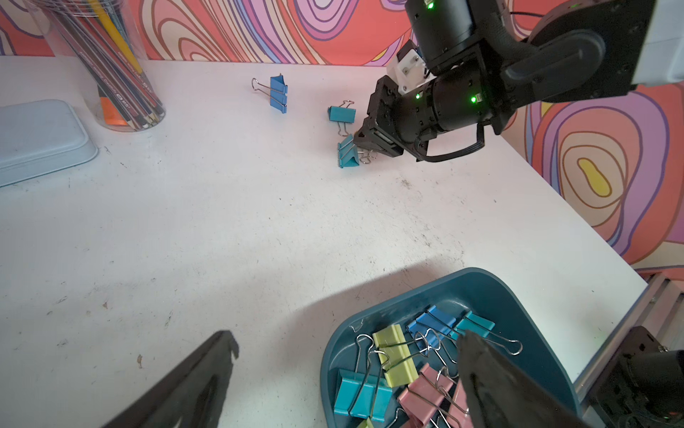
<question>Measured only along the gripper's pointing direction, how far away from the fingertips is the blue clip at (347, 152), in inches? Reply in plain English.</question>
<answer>The approach-axis offset between the TCP and the blue clip at (347, 152) is 13.6 inches.</answer>
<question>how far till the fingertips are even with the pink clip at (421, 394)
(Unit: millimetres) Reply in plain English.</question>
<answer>The gripper's remaining advance to be level with the pink clip at (421, 394) is 75 millimetres.</answer>
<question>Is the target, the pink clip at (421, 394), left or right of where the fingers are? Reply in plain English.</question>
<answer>Compared with the jaws, the pink clip at (421, 394) is off to the right.</answer>
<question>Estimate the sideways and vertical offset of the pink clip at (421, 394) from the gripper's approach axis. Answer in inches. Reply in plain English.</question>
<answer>To center the pink clip at (421, 394) on the tool axis, the gripper moves 3.1 inches to the right and 7.0 inches down.</answer>
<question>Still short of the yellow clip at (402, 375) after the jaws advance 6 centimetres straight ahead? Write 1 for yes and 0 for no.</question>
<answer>1</answer>
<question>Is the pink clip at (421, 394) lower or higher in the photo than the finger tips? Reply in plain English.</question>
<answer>In the photo, the pink clip at (421, 394) appears lower than the finger tips.</answer>
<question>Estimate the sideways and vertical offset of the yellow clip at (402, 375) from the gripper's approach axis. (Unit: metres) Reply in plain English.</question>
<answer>In the gripper's own frame, pointing the fingers straight at the yellow clip at (402, 375) calls for a shift of 0.059 metres to the right and 0.155 metres down.</answer>
